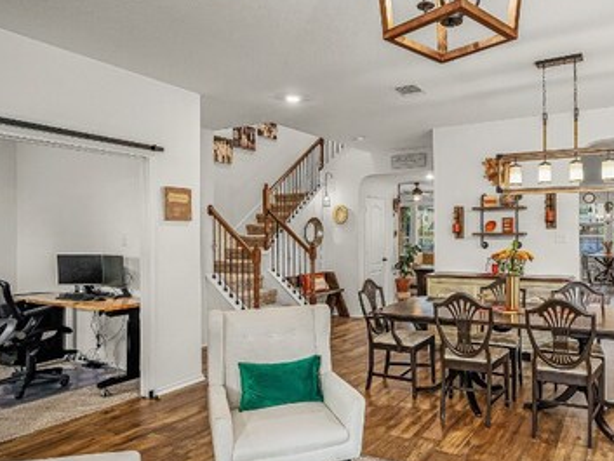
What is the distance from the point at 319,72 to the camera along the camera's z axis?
14.1ft

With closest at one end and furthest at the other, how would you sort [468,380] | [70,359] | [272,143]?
[468,380] → [70,359] → [272,143]

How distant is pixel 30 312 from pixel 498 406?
14.3 feet

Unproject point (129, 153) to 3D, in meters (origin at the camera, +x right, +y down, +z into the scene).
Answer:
(-1.50, -0.67, 4.51)

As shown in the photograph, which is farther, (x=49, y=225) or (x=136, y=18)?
(x=49, y=225)

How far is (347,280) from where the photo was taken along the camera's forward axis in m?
9.01

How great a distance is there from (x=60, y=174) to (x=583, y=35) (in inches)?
237

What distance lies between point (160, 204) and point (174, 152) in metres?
0.54

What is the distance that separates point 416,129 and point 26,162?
5.03 m

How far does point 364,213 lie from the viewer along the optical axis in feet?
29.0

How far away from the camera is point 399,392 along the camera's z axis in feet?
14.3

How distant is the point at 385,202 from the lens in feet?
31.4

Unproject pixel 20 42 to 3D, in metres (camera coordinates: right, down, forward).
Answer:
(-2.00, -1.34, 3.83)

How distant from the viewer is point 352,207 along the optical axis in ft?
29.3

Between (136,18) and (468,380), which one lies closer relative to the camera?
(136,18)

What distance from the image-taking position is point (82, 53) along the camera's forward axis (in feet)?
13.6

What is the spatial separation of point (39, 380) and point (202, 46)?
360 centimetres

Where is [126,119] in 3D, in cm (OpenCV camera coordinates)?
(-153, -97, 452)

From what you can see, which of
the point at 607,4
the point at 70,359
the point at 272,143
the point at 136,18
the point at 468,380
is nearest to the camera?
the point at 607,4

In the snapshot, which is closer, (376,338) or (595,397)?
(595,397)

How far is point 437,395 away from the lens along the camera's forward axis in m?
4.19

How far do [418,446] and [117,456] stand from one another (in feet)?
6.69

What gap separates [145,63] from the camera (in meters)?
4.29
